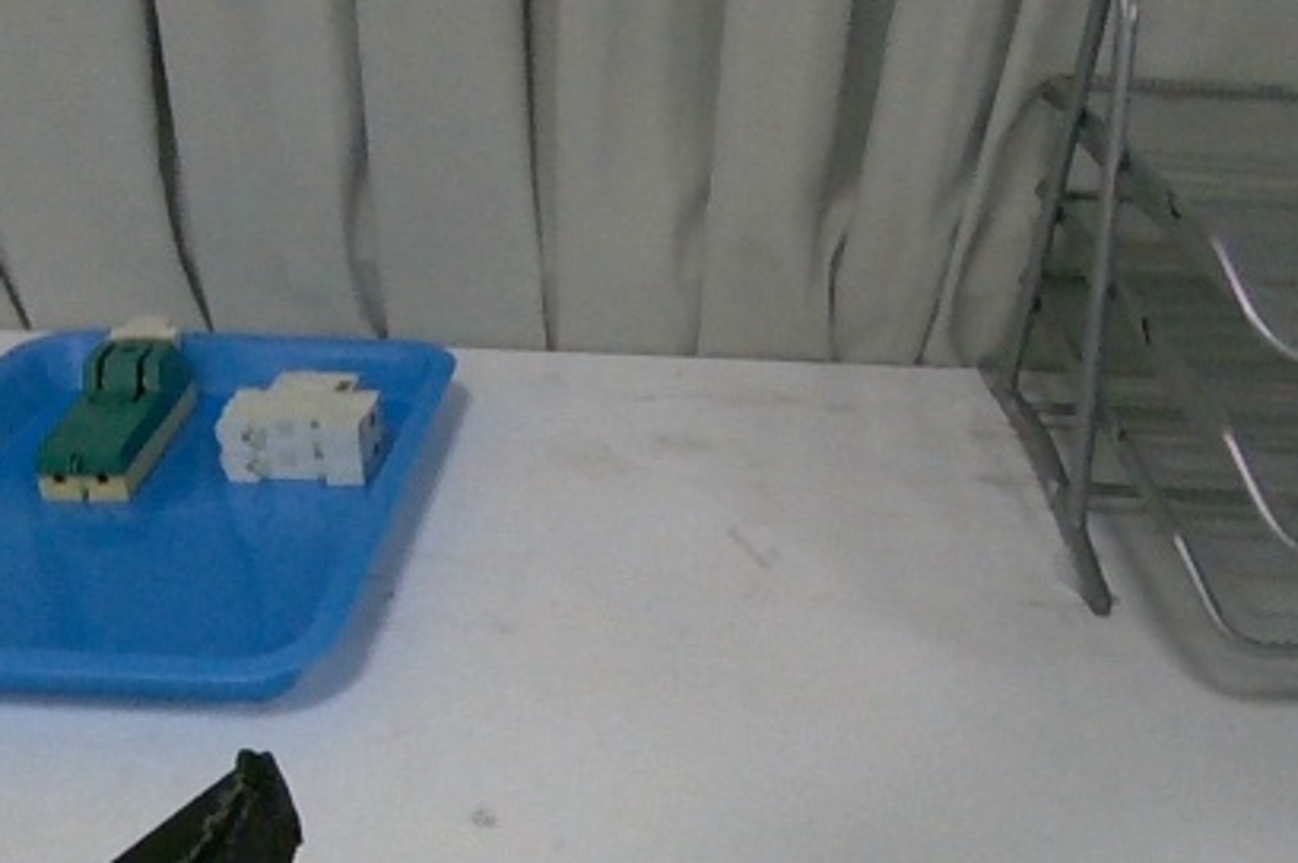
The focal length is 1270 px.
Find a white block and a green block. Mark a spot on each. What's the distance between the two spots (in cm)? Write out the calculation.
White block: at (303, 426), depth: about 64.1 cm
Green block: at (119, 414), depth: about 64.9 cm
Difference in the image plane: about 9.8 cm
Depth difference = 64.9 - 64.1 = 0.8 cm
Total distance = sqrt(difference in the image plane^2 + depth difference^2) = sqrt(9.8^2 + 0.8^2) = 9.8 cm
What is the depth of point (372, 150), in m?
0.727
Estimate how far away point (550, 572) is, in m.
0.598
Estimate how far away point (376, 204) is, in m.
0.747
